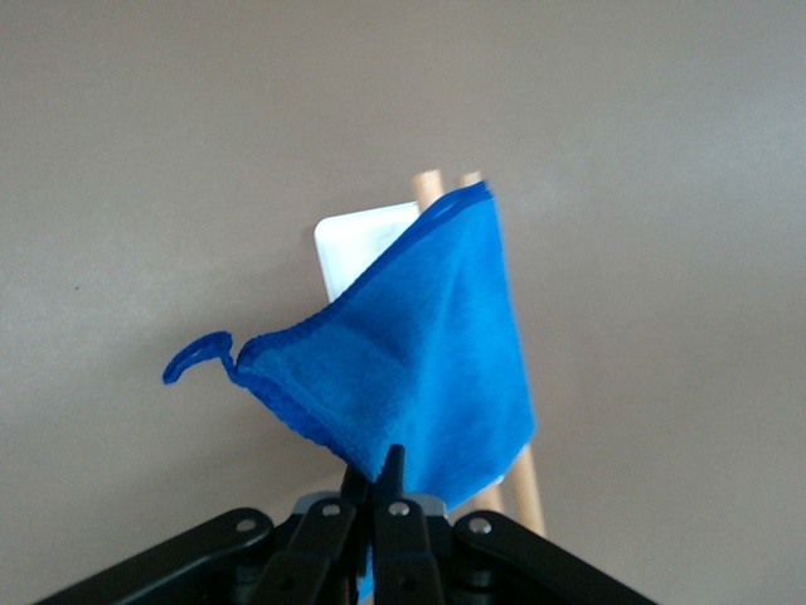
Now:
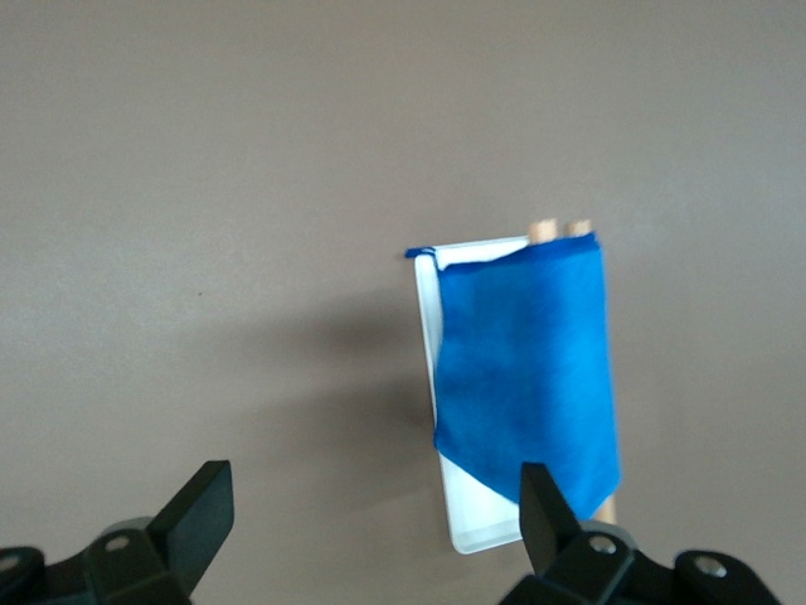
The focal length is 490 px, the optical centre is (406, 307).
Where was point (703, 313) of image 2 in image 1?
[607, 263]
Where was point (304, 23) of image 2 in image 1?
out of view
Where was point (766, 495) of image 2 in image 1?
[677, 430]
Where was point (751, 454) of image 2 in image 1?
[661, 393]
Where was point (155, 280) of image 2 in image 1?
[20, 277]
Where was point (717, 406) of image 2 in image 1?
[627, 352]
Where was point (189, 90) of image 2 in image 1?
[34, 60]
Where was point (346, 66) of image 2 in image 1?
[219, 30]
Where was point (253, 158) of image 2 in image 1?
[123, 135]
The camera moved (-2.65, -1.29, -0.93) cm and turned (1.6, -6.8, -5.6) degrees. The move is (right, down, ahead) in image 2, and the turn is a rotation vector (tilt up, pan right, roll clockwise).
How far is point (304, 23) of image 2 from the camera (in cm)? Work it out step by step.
Same point in image 1: out of view, so can't triangulate
Depth by eye ≈ 36.8 cm
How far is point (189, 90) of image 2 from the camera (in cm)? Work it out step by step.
Same point in image 1: (34, 60)
Lens distortion: small
With the camera's turn undone = (34, 60) rotated by (-1.6, 6.8, 5.6) degrees = (145, 65)
Parallax in x = 145 - 189 = -44 px
Pixels from centre = 145 - 406 = -261 px
Depth = (focal length · move right - pixels from centre · move ahead) / parallax = (490 · (-2.65) - (-261) · (-0.93)) / (-44) = (-1298.5 - 242.73) / (-44) = -1541.23 / (-44) = 35.0 cm
